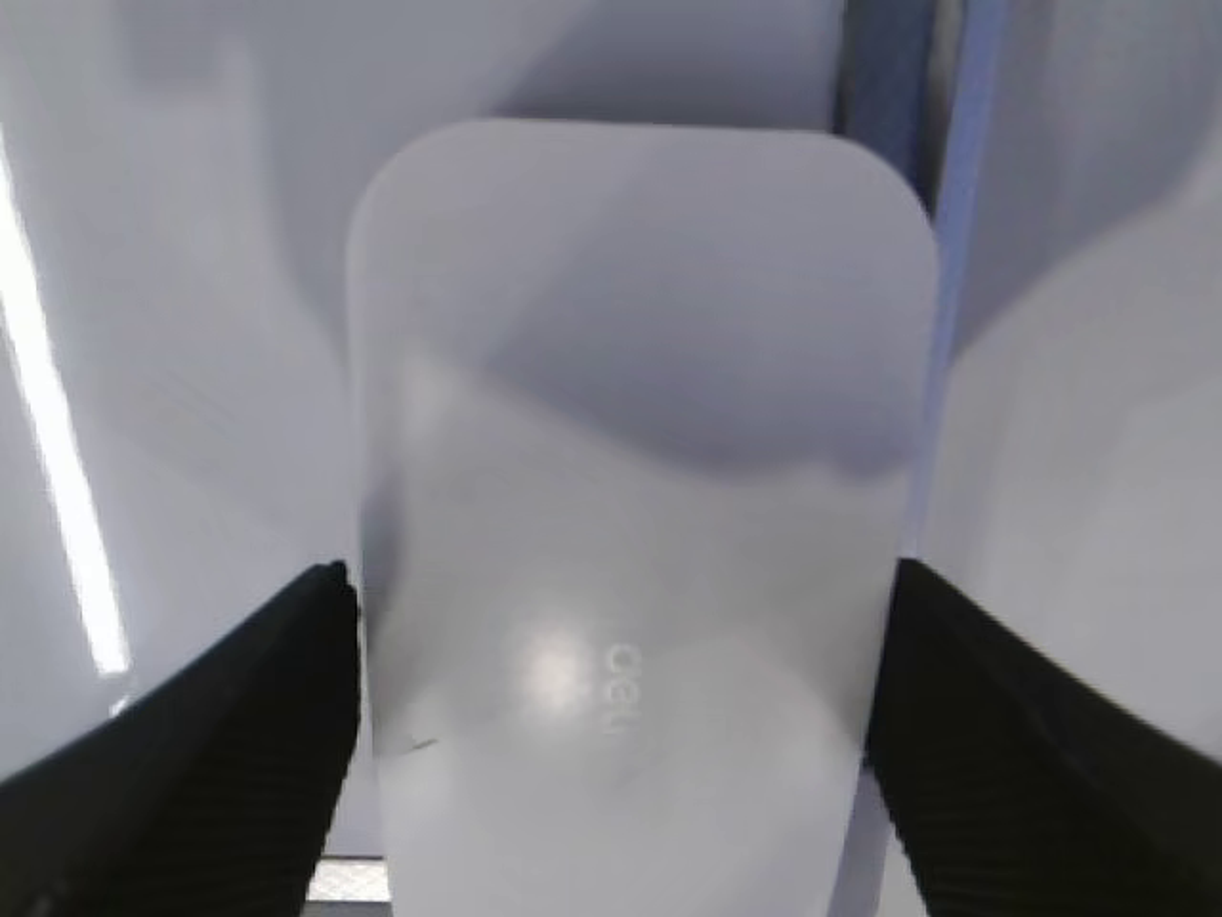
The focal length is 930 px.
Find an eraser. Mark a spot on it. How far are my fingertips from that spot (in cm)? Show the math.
Where the fingertips would meet: pixel (606, 619), depth: about 12.1 cm
Eraser: pixel (632, 497), depth: about 10.5 cm
Ahead = object depth - fingertip depth = 10.5 - 12.1 = -1.6 cm
Right of the fingertips: about 0.3 cm
Down from the fingertips: about -1.7 cm
Total distance = sqrt(ahead^2 + right^2 + down^2) = sqrt((-1.6)^2 + 0.3^2 + (-1.7)^2) = 2.4 cm
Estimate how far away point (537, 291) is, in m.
0.099
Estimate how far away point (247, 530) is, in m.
0.151
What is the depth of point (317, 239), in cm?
13.1
